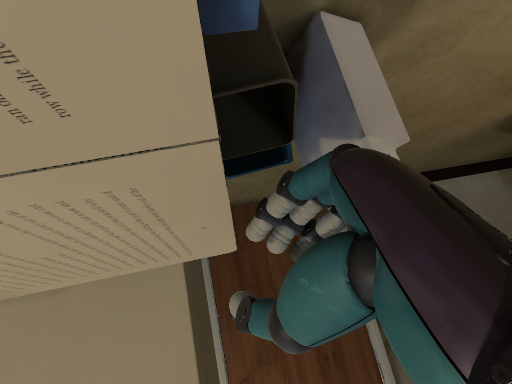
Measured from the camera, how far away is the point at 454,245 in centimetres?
7.7

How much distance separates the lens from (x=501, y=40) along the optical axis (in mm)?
956

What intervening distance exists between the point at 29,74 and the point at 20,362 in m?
0.299

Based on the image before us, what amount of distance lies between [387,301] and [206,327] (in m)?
0.467

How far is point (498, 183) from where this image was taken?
7.050 feet

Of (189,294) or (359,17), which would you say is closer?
(189,294)

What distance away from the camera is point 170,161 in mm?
93

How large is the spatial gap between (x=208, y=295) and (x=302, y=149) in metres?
1.187

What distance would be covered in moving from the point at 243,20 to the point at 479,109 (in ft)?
5.399

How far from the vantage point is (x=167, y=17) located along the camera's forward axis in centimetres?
4.9

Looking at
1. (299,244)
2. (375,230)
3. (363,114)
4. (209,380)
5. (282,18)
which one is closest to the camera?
(375,230)

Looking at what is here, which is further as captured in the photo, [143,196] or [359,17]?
[359,17]

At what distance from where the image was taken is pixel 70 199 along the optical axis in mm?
102

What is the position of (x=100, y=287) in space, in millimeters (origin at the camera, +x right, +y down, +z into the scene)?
(-139, 85, 283)

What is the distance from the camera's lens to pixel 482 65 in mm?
1062

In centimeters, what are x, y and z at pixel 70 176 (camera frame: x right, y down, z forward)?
(-5.2, -0.4, 8.9)

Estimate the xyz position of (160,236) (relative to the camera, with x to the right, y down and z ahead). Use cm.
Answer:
(-4.8, 2.3, 16.0)

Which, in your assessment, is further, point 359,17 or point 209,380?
point 359,17

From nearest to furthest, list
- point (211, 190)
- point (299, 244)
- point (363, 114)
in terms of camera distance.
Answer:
point (211, 190)
point (299, 244)
point (363, 114)

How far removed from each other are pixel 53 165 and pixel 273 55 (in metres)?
0.380

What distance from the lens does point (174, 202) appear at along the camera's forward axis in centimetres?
12.3

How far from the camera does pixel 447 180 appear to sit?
2.115 metres

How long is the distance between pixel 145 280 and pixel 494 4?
1046 mm
